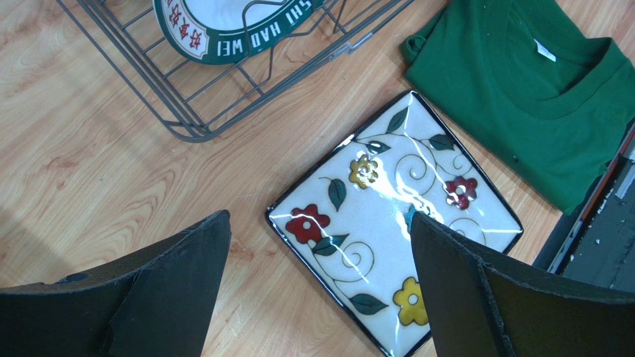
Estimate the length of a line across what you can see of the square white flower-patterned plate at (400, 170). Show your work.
Physical size: about 21.1 cm
Opposite edges: (328, 290), (475, 163)
Size in pixels = sqrt((475 - 328)^2 + (290 - 163)^2) = 194 px
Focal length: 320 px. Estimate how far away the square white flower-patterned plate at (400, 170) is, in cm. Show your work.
Depth = focal length * physical size / size in pixels = 320 * 21.1 / 194 = 34.8 cm
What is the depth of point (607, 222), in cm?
40.4
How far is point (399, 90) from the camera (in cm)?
36.5
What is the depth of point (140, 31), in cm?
31.5
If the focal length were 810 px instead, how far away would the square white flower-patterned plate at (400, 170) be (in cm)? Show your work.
Depth = focal length * physical size / size in pixels = 810 * 21.1 / 194 = 88.1 cm
